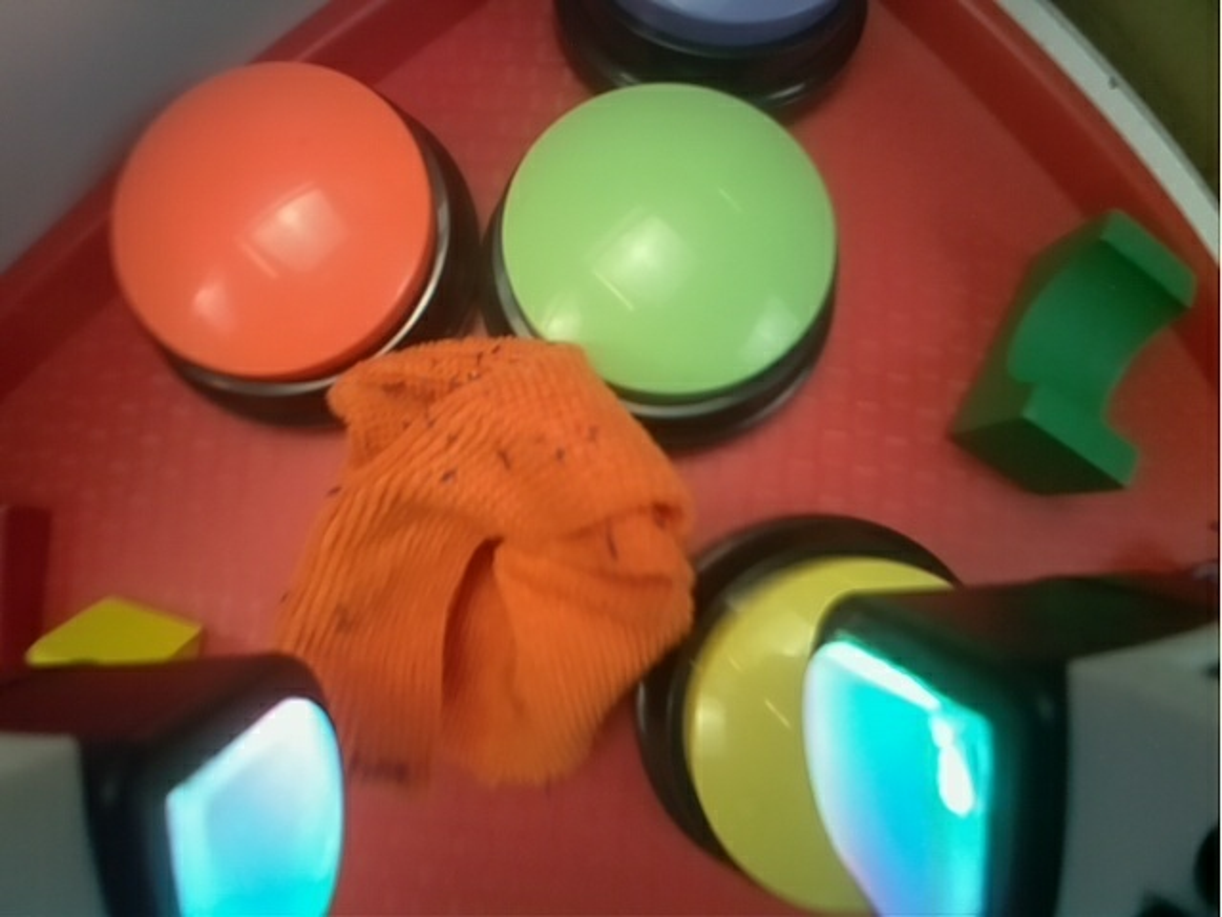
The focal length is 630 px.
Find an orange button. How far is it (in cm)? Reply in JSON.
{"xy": [273, 199], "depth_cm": 12.8}
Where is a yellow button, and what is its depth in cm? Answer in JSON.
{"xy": [776, 734], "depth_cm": 12.2}
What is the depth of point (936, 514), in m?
0.158
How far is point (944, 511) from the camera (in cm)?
15.8
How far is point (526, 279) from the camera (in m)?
0.131
